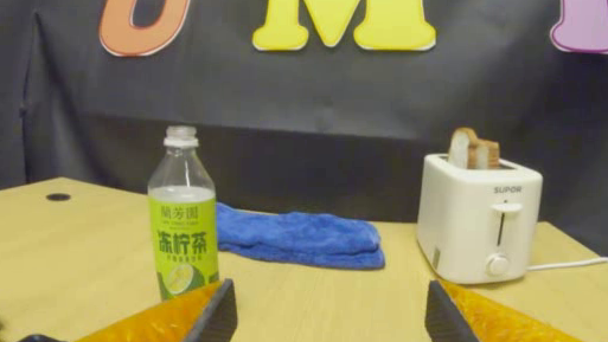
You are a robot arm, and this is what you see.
Give me the depth of the spot at (94, 167). Use mm.
923
What's the straight distance from the spot at (477, 323) over to the spot at (410, 10)? Use mm.
684
is the camera less than 200mm away from the spot at (121, 309)
(Y/N)
N
